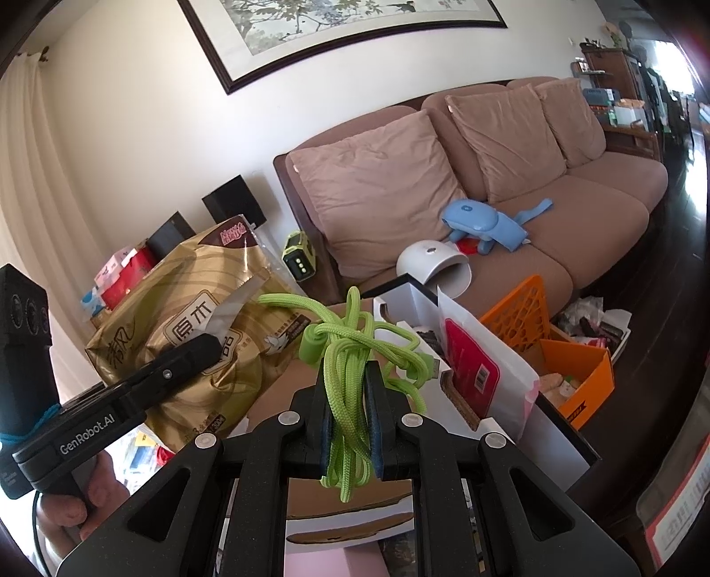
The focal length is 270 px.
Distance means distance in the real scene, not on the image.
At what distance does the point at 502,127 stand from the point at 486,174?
244mm

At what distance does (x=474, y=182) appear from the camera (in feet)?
3.061

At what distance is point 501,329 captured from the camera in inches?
20.06

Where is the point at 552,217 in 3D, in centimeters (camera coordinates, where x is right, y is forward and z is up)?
(66.3, 68.2, 25.0)

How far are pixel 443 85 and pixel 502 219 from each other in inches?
34.89

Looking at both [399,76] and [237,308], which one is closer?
[237,308]

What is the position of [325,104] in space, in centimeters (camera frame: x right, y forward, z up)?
(-9.9, 96.7, 81.0)

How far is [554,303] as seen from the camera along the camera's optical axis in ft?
1.855

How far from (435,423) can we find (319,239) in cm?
88.5

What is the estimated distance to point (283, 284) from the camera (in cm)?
16.9

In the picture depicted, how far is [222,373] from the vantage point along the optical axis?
0.131m

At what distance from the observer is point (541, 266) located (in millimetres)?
591

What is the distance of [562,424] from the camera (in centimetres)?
13.2

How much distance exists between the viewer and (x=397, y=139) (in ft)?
2.784

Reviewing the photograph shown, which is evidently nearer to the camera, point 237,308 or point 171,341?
point 171,341

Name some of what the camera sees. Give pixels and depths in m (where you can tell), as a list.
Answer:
- bundled green cord [351, 355]
- white box [444, 400]
- orange basket [577, 377]
- red-and-white pouch [479, 369]: 0.214 m

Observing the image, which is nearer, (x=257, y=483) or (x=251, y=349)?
(x=257, y=483)

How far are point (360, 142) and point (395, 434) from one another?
98.1 cm
